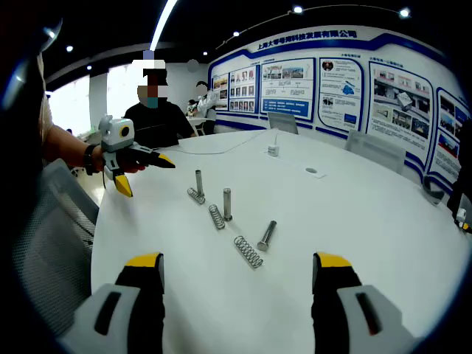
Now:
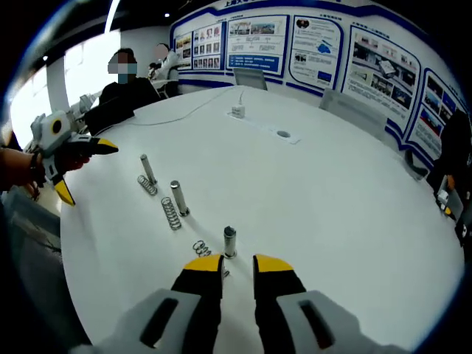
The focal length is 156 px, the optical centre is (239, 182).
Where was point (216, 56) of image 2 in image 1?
[251, 99]
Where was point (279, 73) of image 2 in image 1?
[309, 118]
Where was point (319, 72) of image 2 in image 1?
[345, 115]
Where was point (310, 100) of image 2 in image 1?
[337, 143]
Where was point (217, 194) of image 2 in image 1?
[256, 209]
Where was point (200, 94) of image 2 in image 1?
[237, 133]
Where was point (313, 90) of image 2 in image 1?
[340, 133]
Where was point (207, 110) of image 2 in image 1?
[246, 148]
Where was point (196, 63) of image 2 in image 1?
[232, 104]
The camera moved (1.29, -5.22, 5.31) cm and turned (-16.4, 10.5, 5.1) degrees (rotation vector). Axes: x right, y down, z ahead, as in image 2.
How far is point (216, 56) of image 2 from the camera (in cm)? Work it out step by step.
In image 1: (251, 99)
Lens distortion: too large to triangulate
Depth by eye ≈ 225.5 cm
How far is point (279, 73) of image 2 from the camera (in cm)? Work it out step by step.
In image 1: (309, 118)
Lens distortion: too large to triangulate
Depth by eye ≈ 175.9 cm
